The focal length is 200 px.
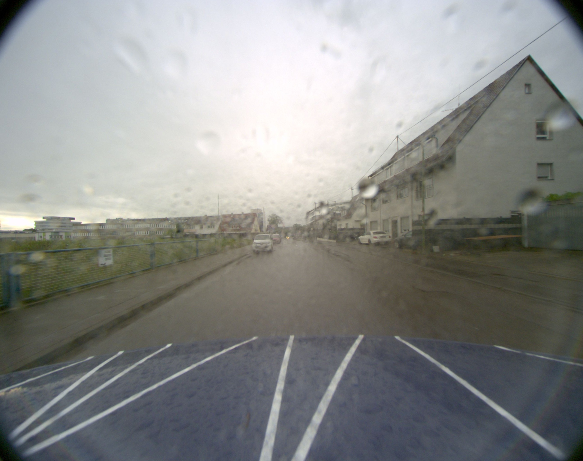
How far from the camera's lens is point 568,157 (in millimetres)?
13538

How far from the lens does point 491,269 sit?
25.1 feet

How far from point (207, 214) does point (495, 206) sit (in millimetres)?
72820

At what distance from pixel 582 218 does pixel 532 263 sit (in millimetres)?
3938

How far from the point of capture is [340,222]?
44.4 meters

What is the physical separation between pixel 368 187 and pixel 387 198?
6.51 meters

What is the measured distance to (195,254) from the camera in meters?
12.7

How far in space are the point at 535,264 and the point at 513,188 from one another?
8604mm

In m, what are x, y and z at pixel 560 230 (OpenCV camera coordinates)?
(12.72, -0.13, 9.70)

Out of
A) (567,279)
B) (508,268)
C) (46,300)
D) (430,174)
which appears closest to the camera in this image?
(46,300)

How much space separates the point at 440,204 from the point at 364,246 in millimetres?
7296

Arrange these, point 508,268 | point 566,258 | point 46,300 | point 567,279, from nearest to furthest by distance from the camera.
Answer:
1. point 46,300
2. point 567,279
3. point 508,268
4. point 566,258

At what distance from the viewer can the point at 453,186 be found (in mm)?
13679

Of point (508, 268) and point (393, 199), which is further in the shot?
point (393, 199)

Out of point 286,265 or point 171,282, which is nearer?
point 171,282

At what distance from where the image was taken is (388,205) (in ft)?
73.9

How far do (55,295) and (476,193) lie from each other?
20080mm

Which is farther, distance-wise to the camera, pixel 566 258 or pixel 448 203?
pixel 448 203

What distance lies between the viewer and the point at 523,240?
11.2 meters

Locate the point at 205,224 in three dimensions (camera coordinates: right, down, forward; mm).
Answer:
(-28973, -2672, 67799)

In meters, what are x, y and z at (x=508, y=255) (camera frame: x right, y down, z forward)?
(10.45, 1.09, 9.91)

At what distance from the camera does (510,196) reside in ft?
44.2

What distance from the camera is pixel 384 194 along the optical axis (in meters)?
23.6
